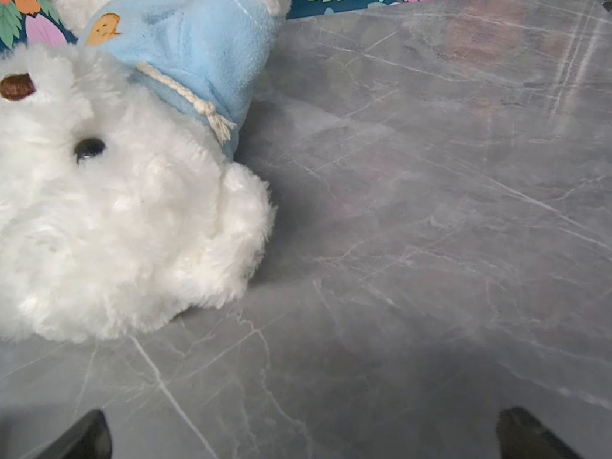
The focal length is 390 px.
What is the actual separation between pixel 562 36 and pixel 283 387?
0.337 metres

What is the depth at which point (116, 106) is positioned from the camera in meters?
0.156

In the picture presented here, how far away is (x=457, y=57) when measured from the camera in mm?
316

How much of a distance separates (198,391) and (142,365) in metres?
0.033

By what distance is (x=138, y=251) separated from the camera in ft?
0.484

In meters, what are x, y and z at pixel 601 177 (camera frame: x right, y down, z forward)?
(0.169, -0.028, 0.230)

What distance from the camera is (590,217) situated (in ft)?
0.704

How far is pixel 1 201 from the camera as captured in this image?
144mm

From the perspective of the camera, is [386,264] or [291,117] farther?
[291,117]

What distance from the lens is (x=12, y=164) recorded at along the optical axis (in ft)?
0.471

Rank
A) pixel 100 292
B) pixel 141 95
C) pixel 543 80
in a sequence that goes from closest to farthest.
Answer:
pixel 100 292 < pixel 141 95 < pixel 543 80

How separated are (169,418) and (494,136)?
24.1 centimetres

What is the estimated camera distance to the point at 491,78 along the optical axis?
11.63 inches

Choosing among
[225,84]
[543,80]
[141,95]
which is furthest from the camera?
[543,80]

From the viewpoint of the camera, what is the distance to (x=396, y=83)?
11.98 inches

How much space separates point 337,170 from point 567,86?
0.176 meters

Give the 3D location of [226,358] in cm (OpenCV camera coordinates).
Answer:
(-3.8, 5.6, 18.9)

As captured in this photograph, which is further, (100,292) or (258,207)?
(258,207)

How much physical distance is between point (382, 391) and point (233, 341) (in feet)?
0.236

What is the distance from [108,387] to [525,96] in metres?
0.308

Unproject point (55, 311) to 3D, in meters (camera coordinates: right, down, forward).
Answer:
(-0.094, 0.028, 0.146)

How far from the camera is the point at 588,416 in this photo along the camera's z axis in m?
0.161

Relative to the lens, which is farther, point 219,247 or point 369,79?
point 369,79
